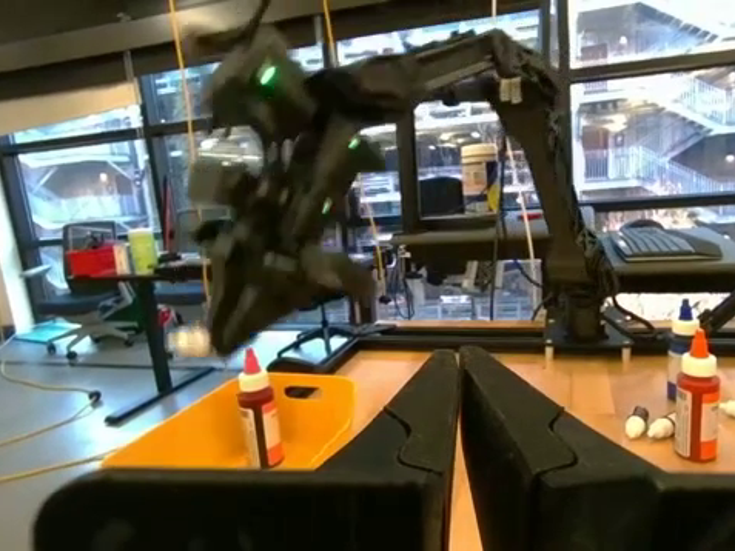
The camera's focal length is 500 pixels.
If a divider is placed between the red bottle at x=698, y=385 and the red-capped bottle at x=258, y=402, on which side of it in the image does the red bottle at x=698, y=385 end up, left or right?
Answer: right
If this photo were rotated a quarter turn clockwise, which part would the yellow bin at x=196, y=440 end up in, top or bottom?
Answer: top
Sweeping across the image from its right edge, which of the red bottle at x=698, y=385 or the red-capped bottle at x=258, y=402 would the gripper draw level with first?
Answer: the red bottle
